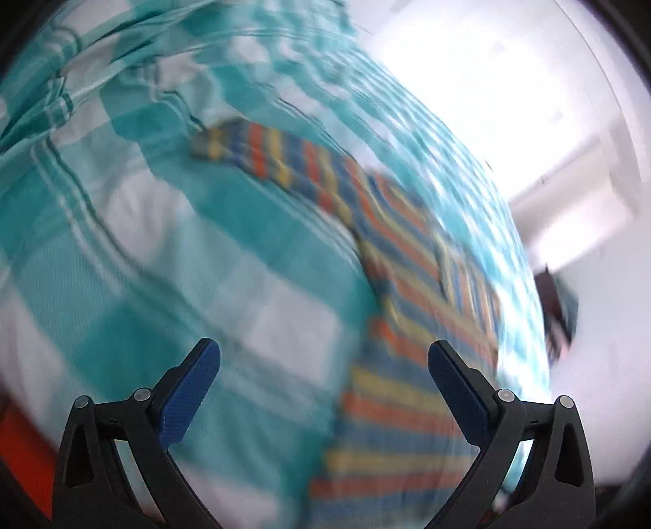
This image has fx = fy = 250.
The estimated distance from point (x=521, y=164) to the outstretched sleeve seen at (x=263, y=152) is 251.8 centimetres.
The estimated distance from the bedspread seen at (x=163, y=265) to point (x=114, y=253) is 4.4 centimetres.
The estimated distance from point (x=376, y=277) to point (x=421, y=78) is 210.7 centimetres.
The estimated distance from point (x=202, y=222) to point (x=381, y=206) is 26.8 centimetres.
